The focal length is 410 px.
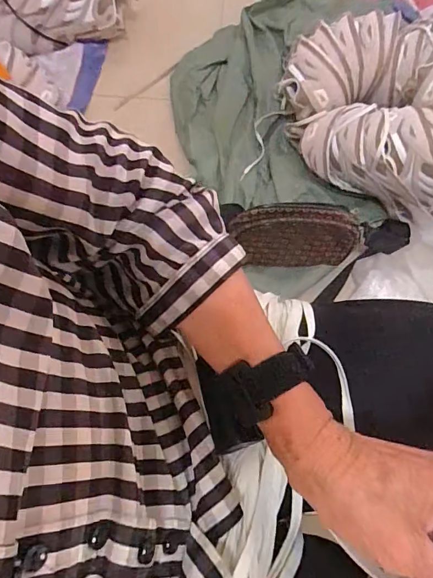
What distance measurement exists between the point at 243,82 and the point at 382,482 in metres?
0.990

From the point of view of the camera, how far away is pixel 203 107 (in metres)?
0.982

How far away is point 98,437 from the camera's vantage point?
0.231m

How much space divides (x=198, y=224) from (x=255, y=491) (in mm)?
188

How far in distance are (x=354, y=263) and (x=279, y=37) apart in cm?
62.8

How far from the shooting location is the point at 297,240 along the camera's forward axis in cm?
72.7

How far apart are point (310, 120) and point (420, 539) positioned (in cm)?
79.0

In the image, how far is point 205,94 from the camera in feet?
3.249

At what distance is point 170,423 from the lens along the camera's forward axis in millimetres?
288

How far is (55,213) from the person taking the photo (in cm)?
21.8

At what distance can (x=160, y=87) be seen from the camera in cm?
104.1

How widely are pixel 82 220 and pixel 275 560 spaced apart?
27.0 centimetres

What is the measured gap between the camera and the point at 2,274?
0.181 metres

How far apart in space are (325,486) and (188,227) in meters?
0.164

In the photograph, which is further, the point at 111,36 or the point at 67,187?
the point at 111,36

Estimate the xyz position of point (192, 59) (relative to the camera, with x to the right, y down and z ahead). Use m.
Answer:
(-0.063, -0.580, 1.041)

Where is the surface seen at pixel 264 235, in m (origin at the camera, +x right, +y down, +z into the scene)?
(0.082, -0.094, 0.711)

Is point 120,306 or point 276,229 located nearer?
point 120,306

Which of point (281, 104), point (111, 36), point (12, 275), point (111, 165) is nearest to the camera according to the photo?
point (12, 275)

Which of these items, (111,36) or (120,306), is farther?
(111,36)

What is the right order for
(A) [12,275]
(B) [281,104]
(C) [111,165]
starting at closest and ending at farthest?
(A) [12,275] < (C) [111,165] < (B) [281,104]

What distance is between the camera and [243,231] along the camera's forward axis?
0.700 m

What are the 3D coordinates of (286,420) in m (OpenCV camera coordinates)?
(0.039, 0.073, 0.233)
